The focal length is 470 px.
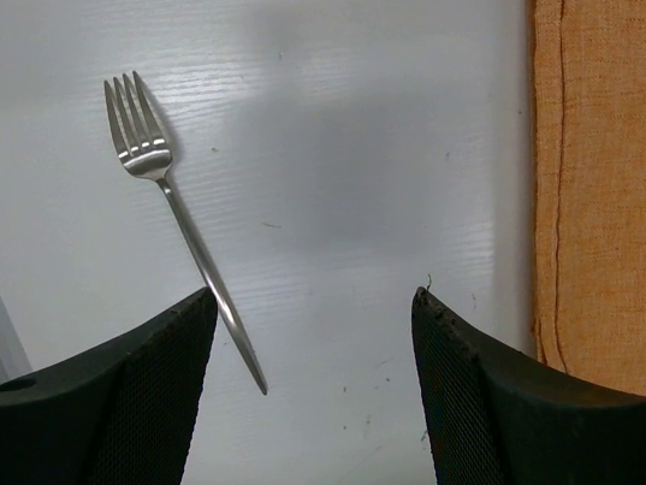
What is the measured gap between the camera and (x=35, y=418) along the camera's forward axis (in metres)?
0.061

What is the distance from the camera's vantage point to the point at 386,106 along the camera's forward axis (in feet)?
0.900

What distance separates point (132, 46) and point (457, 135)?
0.624ft

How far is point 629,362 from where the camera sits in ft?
1.117

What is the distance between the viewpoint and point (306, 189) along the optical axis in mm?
288

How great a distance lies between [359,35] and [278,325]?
0.613 ft

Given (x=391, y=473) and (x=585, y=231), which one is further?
(x=391, y=473)

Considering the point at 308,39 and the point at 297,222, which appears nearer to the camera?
the point at 308,39

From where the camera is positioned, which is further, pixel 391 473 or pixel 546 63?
pixel 391 473

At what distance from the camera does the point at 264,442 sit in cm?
35.2

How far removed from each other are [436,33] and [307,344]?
0.694ft

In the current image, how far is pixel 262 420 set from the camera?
0.345 meters

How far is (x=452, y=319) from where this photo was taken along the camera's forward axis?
0.378 ft

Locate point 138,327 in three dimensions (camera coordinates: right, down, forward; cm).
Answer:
(-4.3, 2.0, 10.9)

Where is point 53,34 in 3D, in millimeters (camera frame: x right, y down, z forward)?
(-141, -109, 247)

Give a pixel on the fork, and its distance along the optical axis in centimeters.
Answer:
[193,237], 29.0 centimeters

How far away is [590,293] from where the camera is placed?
0.317 m

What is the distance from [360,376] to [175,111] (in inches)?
8.45
